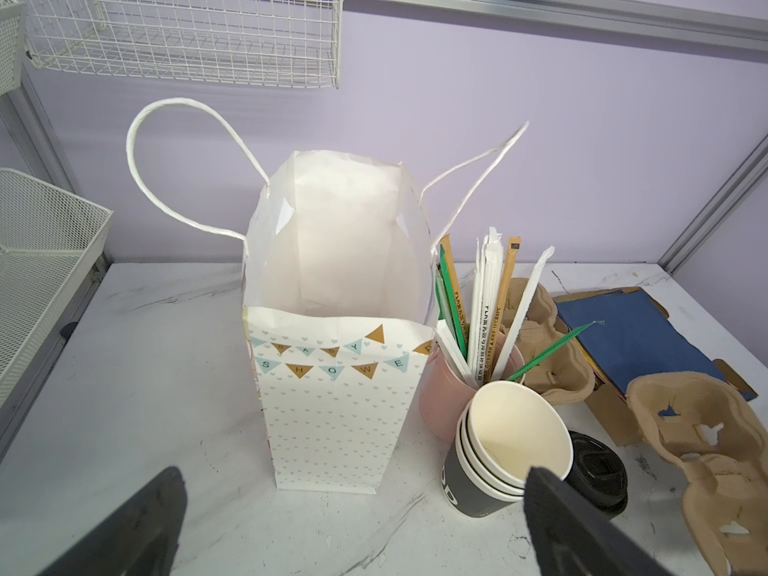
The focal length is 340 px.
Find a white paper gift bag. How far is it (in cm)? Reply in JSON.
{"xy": [339, 242], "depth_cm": 40.3}
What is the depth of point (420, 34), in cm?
44.5
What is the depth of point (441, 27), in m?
0.44
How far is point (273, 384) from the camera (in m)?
0.23
